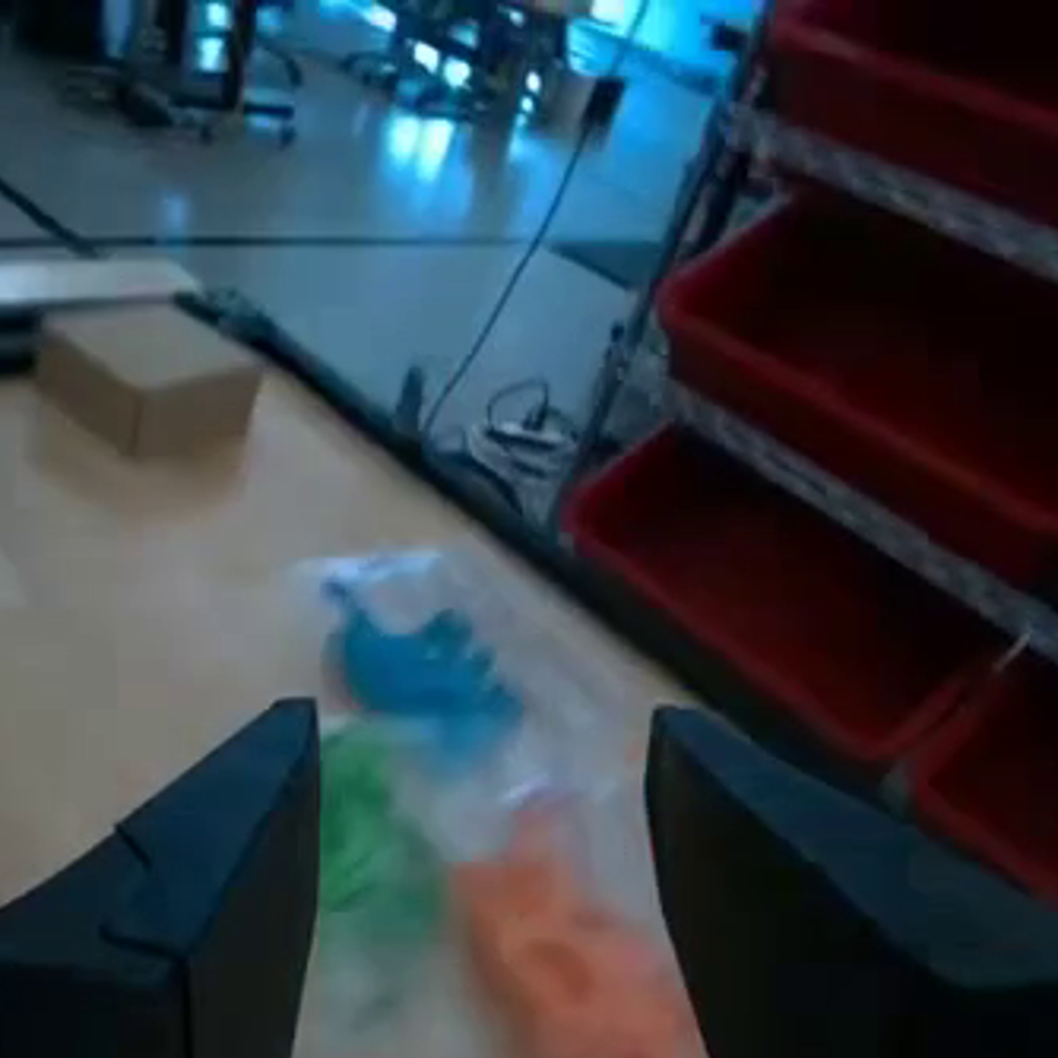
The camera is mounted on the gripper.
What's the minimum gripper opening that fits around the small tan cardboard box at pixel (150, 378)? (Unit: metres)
Best guess: 0.149 metres.

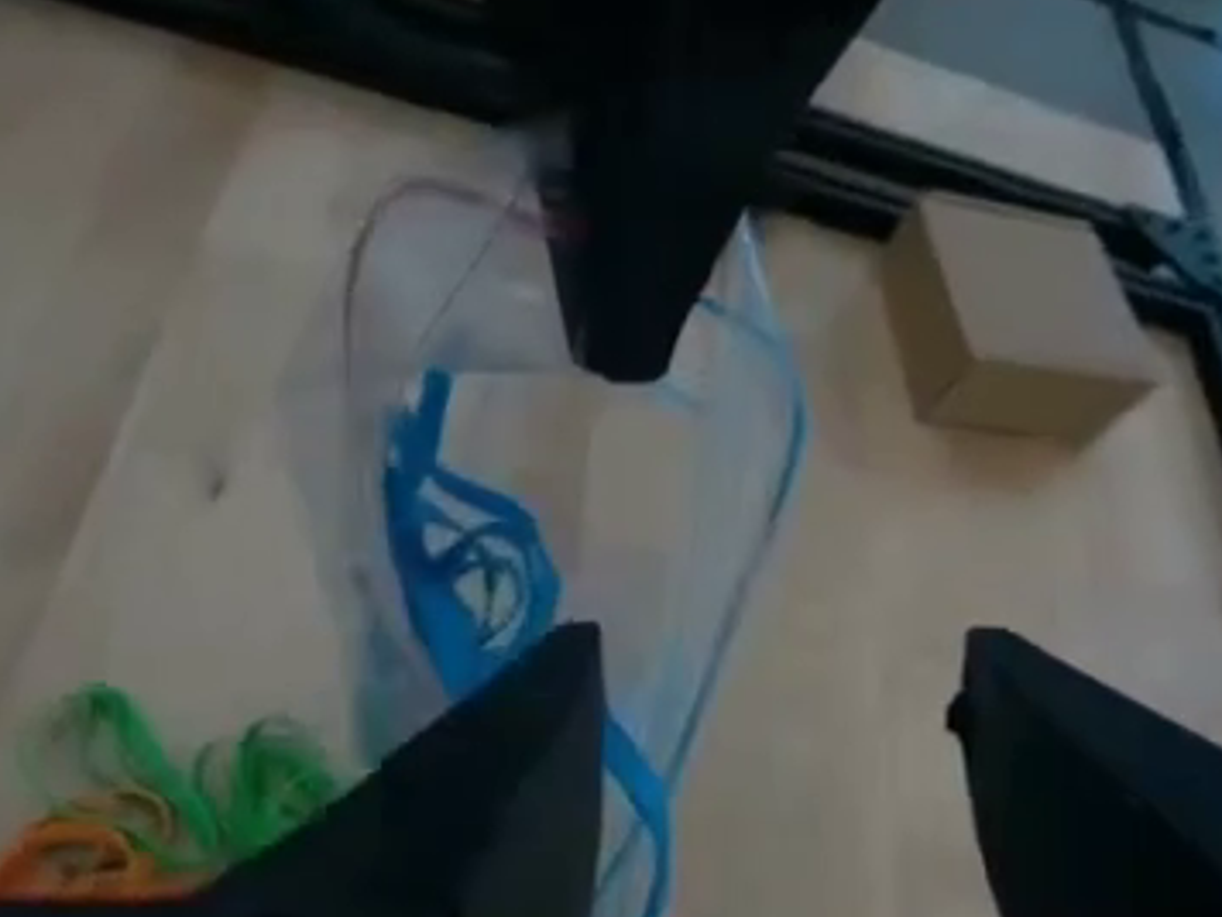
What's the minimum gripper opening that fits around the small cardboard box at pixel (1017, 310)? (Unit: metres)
Best guess: 0.129 metres.

